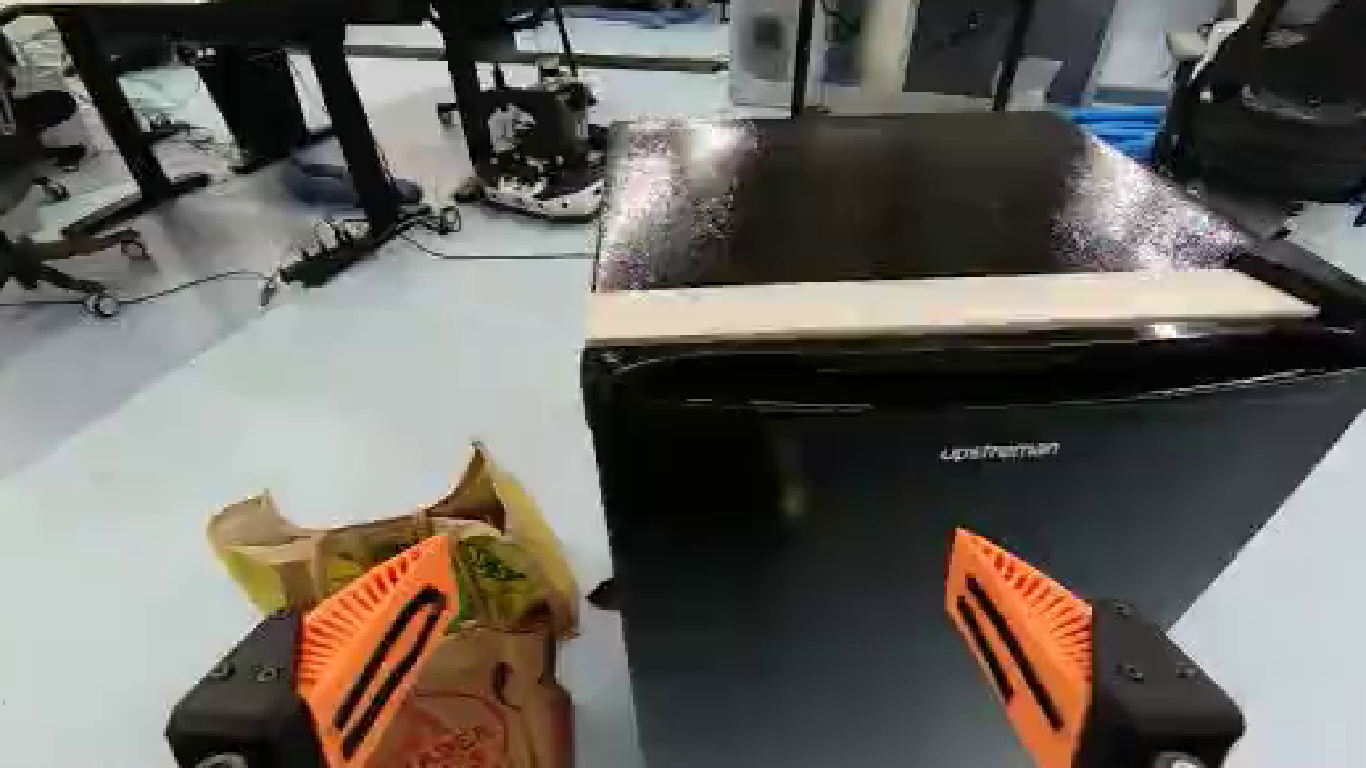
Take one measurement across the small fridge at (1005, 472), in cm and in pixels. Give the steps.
Real size ≈ 44.5 cm
Edges: (603, 486), (1315, 463)
Size in pixels = √((1315 - 603)² + (486 - 463)²) = 712 px
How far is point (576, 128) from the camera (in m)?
2.220
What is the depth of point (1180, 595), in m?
0.488
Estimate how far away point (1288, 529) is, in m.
1.187
